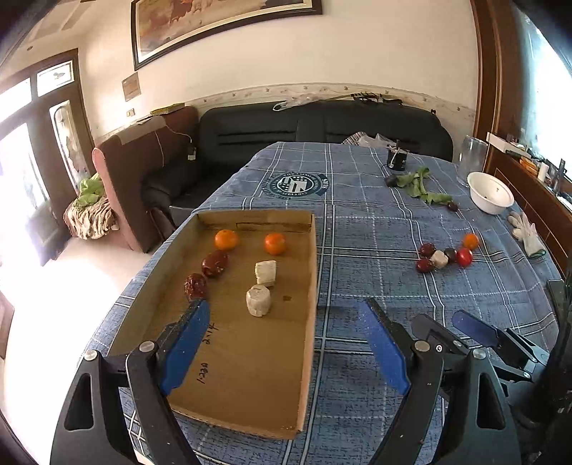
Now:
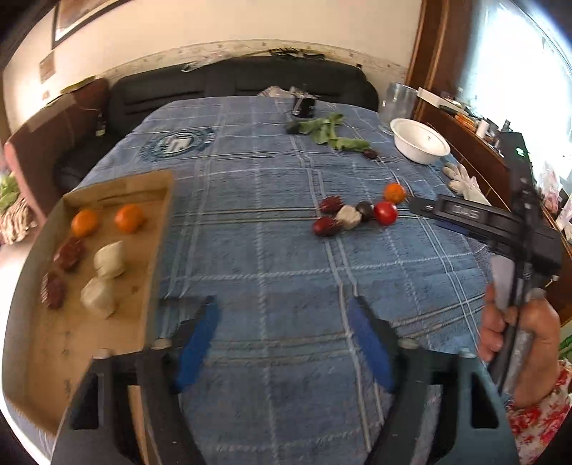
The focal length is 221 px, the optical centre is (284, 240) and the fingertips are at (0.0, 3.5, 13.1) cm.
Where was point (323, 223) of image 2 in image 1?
[423, 263]
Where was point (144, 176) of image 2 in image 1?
[283, 211]
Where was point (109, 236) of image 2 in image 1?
[253, 255]
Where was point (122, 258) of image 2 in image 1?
[278, 273]
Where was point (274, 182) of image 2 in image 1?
[385, 229]
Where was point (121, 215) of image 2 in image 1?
[268, 240]
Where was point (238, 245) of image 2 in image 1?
[364, 274]
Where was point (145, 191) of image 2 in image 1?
[282, 223]
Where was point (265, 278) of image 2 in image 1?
[385, 298]
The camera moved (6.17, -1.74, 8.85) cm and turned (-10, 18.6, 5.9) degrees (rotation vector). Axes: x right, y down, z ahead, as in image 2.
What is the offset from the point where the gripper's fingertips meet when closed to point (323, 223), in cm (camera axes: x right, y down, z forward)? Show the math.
In image 1: (423, 263)
Lens distortion: too large to triangulate
Depth ≈ 23.5 cm
Right of the camera = (x − centre x) × depth / focal length = (323 − 284) × 23.5 / 221 = 4.1 cm
Down from the camera = (y − centre y) × depth / focal length = (223 − 240) × 23.5 / 221 = -1.8 cm
Offset = (right, down, depth) − fingertips = (4.1, -1.8, 23.5) − (0.0, 3.5, 13.1) = (4.1, -5.3, 10.4) cm
Between the fingers? no
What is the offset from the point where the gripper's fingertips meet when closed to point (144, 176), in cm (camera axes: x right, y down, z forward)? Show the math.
In image 1: (283, 211)
Lens distortion: too large to triangulate
Depth ≈ 22.8 cm
Right of the camera ≈ -17.6 cm
Down from the camera ≈ -8.0 cm
Offset = (right, down, depth) − fingertips = (-17.6, -8.0, 22.8) − (0.0, 3.5, 13.1) = (-17.6, -11.5, 9.7) cm
Between the fingers? no
